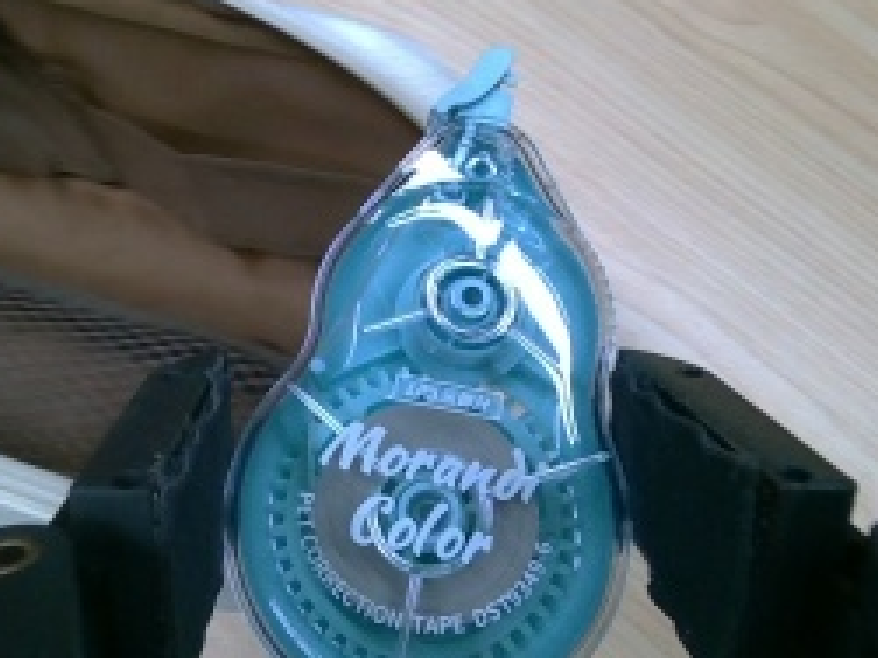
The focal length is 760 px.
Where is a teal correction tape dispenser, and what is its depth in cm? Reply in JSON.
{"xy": [425, 491], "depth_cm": 7.9}
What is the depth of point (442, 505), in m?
0.079
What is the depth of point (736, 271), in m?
0.238
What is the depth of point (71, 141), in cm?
22.4
